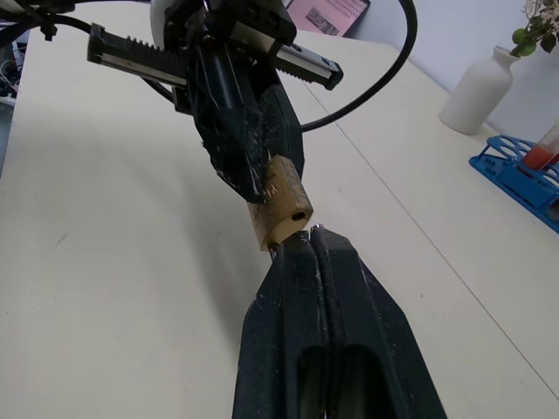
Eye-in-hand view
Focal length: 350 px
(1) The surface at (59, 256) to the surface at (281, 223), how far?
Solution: roughly 201 millimetres
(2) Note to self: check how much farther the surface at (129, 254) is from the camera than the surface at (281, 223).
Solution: roughly 146 millimetres
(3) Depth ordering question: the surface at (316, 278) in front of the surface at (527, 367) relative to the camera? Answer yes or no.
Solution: yes
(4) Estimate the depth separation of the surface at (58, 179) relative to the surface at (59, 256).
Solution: roughly 43 millimetres
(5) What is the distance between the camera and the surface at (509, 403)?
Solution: roughly 255 millimetres
